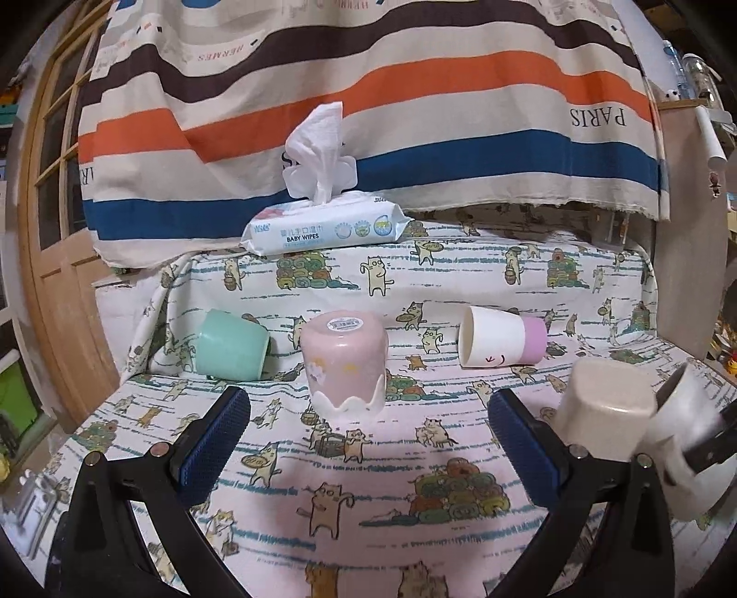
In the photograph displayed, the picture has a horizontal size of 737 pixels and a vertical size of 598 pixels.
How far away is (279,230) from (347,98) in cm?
24.1

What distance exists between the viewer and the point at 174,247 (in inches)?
13.81

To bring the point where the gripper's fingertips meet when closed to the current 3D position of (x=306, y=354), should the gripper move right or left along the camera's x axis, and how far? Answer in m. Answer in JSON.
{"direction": "left", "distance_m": 0.056}

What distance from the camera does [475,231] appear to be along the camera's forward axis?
17.76 inches

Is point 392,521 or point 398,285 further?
point 398,285

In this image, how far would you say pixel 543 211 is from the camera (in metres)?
0.507

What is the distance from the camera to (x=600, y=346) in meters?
0.393

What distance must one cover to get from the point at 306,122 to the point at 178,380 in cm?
39.5

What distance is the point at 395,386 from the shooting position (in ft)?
1.061

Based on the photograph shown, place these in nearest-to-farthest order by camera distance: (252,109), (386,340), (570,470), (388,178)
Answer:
(570,470), (386,340), (252,109), (388,178)

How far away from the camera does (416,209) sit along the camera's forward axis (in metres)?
0.440

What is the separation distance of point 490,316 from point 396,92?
34.9 centimetres

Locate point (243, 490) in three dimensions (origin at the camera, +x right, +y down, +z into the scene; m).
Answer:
(-0.102, 0.150, 0.181)

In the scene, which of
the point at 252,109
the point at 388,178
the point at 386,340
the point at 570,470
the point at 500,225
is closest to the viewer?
the point at 570,470

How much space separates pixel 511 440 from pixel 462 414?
7.75 inches

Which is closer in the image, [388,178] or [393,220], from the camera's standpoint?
[393,220]

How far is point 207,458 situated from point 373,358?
19.3 centimetres

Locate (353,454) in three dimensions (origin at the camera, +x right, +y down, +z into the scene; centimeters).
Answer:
(-1.2, 12.9, 22.5)

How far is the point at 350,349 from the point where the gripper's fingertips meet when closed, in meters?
0.116

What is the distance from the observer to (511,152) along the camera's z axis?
13.00 inches

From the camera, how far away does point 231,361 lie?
326 mm

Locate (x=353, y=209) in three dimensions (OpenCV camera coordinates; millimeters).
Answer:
(-17, -123, 343)

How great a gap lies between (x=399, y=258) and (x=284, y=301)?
6.62 inches

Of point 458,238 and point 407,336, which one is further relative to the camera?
point 458,238

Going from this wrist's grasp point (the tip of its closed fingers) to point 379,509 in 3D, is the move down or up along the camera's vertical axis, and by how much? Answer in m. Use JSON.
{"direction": "down", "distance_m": 0.113}

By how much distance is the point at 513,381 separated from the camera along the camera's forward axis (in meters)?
0.310

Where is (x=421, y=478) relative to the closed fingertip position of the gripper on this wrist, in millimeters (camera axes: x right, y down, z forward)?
(44, 103, 65)
